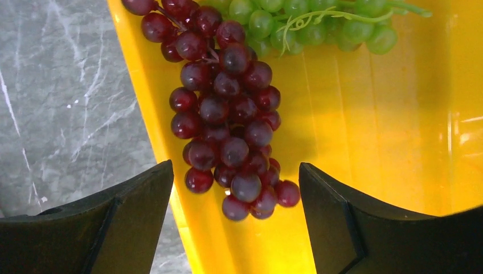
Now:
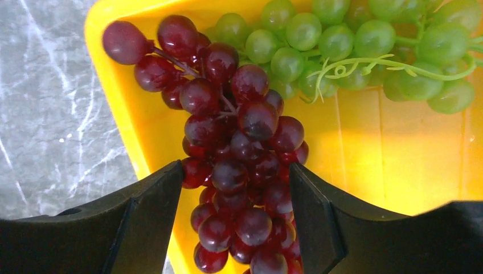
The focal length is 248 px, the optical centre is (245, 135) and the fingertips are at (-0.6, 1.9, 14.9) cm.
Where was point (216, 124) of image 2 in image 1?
[204, 68]
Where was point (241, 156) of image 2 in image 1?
[223, 93]
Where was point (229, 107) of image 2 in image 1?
[215, 56]
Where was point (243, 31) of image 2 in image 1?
[226, 0]
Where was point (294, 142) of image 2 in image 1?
[264, 80]
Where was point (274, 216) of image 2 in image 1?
[252, 148]
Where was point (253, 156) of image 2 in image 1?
[232, 92]
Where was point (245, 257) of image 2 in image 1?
[227, 180]
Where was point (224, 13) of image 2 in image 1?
out of view
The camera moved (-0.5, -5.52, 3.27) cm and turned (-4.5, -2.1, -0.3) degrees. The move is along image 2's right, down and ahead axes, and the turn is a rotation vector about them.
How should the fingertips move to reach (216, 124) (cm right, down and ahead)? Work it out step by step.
Match in image 1: (204, 68)
Lens distortion: small
Without the rotation = (204, 68) rotated by (4.5, 2.1, 0.3) degrees = (213, 47)
Parallax in y = 47 - 124 = -77 px
Pixels from centre = 47 - 135 = -88 px
Depth = (focal length * move down - pixels from centre * move ahead) / parallax = (248 * (-5.52) - (-88) * 3.27) / (-77) = (-1368.96 - (-287.76)) / (-77) = -1081.2 / (-77) = 14.0 cm
Right of the camera = (x - centre x) * depth / focal length = (216 - 245) * 14.0 / 248 = -1.6 cm
Down from the camera = (y - centre y) * depth / focal length = (124 - 135) * 14.0 / 248 = -0.6 cm
From the fingertips = (right, down, depth) - fingertips = (-1.6, -0.6, 14.0) - (-0.6, 1.9, 14.9) = (-1.0, -2.5, -0.9) cm
Would the fingertips close on that exact spot? no
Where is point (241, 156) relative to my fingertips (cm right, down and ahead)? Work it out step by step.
Match in image 1: (223, 93)
Lens distortion: small
Without the rotation = (223, 93) rotated by (4.5, 2.1, 0.3) degrees = (232, 73)
Parallax in y = 73 - 156 = -83 px
Pixels from centre = 73 - 135 = -62 px
Depth = (focal length * move down - pixels from centre * move ahead) / parallax = (248 * (-5.52) - (-62) * 3.27) / (-83) = (-1368.96 - (-202.74)) / (-83) = -1166.22 / (-83) = 14.1 cm
Right of the camera = (x - centre x) * depth / focal length = (241 - 245) * 14.1 / 248 = -0.2 cm
Down from the camera = (y - centre y) * depth / focal length = (156 - 135) * 14.1 / 248 = 1.2 cm
From the fingertips = (right, down, depth) - fingertips = (-0.2, 1.2, 14.1) - (-0.6, 1.9, 14.9) = (0.4, -0.7, -0.8) cm
Would the fingertips close on that exact spot? maybe
